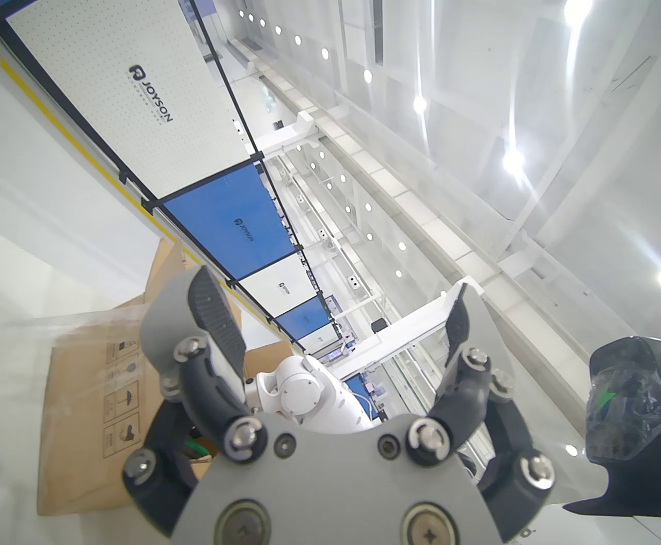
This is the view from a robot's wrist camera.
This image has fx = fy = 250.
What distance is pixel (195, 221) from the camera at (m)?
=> Approximately 2.510 m
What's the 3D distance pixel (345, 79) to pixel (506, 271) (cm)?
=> Approximately 628.2 cm
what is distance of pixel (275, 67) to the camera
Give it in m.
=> Approximately 8.201 m
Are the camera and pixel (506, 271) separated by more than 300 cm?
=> Yes
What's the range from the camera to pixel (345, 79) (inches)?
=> Approximately 253.6 in
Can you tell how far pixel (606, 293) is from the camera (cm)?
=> Approximately 376.1 cm
